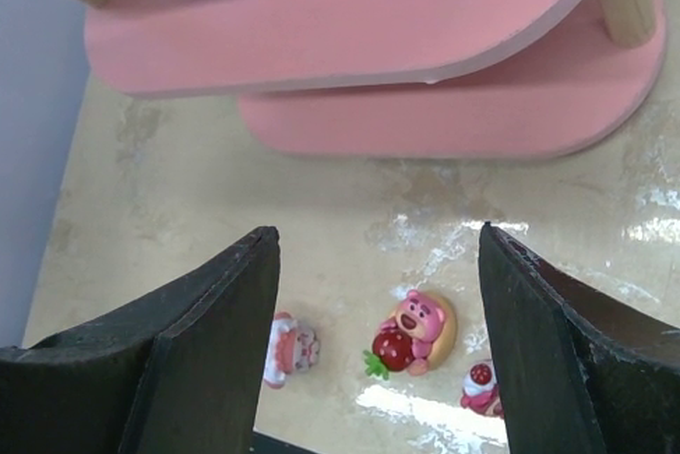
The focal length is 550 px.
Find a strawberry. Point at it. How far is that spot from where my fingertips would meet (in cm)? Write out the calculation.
Where the fingertips would meet: at (375, 238), depth ≈ 14.9 cm
Strawberry: at (393, 345), depth ≈ 38.7 cm
Forward = object depth - fingertip depth = 38.7 - 14.9 = 23.8 cm
Right of the fingertips ≈ 1.0 cm
Down from the fingertips ≈ 10.5 cm
Straight-line distance = √(forward² + right² + down²) = √(23.8² + 1.0² + 10.5²) = 26.0 cm
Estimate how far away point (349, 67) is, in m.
0.281
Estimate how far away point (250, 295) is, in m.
0.117
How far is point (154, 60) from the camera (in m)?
0.370
